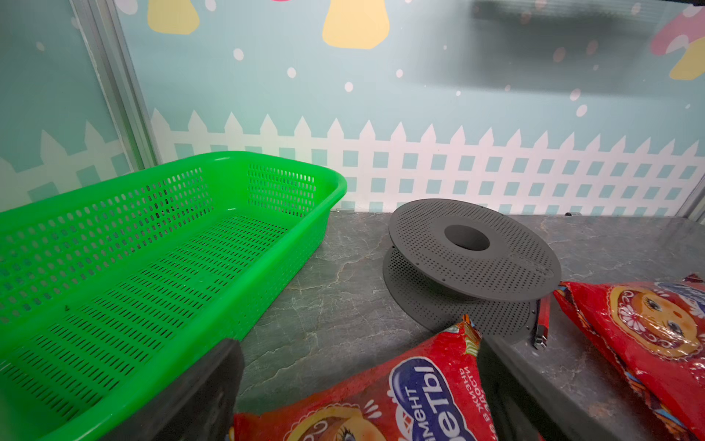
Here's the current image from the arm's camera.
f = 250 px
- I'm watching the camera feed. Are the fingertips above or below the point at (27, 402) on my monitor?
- above
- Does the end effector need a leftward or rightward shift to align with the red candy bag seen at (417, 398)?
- right
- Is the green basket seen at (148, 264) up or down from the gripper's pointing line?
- down
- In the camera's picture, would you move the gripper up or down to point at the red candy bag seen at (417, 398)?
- down
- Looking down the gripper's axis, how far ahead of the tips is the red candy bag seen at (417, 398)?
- about 35 mm
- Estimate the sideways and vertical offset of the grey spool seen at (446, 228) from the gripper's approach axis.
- 121 mm right and 76 mm down
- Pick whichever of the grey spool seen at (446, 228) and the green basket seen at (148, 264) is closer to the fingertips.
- the grey spool
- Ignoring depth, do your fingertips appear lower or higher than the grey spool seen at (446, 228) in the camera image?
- lower
